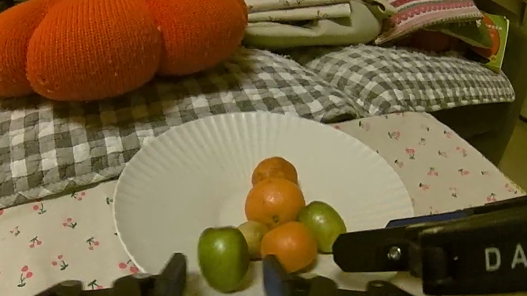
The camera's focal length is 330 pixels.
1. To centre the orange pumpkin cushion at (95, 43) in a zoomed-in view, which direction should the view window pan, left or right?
left
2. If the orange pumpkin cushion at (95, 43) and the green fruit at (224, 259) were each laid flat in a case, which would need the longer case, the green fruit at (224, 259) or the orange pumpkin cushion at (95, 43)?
the orange pumpkin cushion
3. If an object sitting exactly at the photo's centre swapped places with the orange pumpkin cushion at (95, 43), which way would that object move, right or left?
left
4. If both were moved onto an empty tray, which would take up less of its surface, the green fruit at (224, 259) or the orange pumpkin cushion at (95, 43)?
the green fruit
